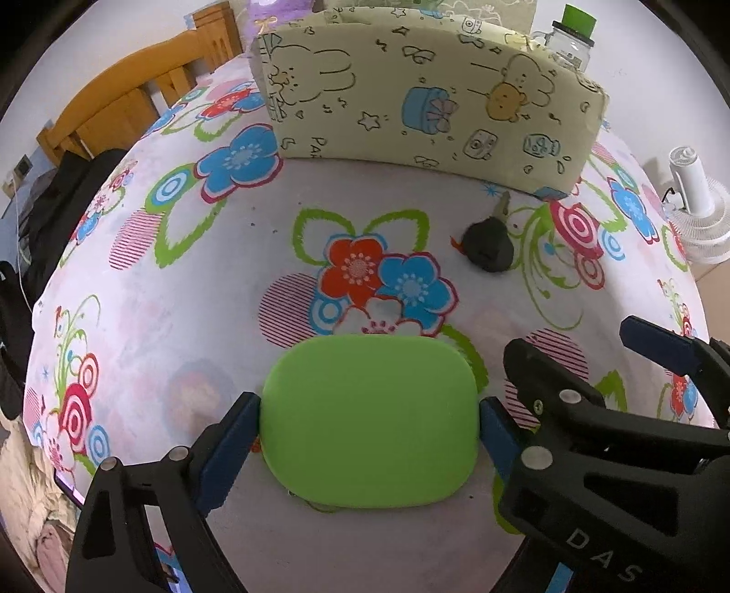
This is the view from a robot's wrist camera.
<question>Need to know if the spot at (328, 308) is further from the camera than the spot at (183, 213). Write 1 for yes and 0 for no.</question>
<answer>0</answer>
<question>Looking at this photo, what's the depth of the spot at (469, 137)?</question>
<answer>13.1 cm</answer>
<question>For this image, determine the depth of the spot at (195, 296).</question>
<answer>13.6 cm</answer>
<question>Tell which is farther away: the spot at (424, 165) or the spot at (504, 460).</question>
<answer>the spot at (424, 165)</answer>
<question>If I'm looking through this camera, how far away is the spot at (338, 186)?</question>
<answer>16.2 cm</answer>
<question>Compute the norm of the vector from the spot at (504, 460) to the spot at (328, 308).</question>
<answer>10.0 cm</answer>
